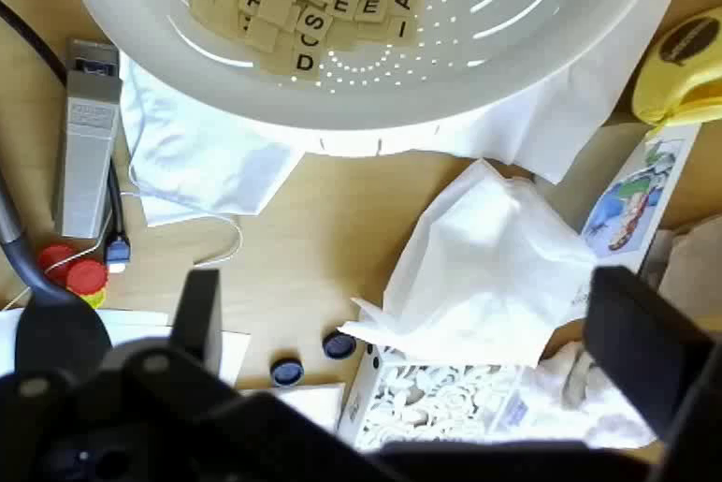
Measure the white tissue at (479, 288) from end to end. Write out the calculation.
True size ≈ 16.9 cm
Endpoints: (423, 362), (546, 202)
Size in the image = sqrt((546 - 423)^2 + (362 - 202)^2) = 202 px
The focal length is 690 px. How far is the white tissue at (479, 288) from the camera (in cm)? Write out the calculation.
Distance = focal length * true size / size in the image = 690 * 16.9 / 202 = 57.7 cm
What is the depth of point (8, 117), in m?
0.469
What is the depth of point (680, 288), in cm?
64.0
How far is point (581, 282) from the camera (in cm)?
54.5
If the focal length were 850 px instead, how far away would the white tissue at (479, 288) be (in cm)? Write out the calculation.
Distance = focal length * true size / size in the image = 850 * 16.9 / 202 = 71.1 cm
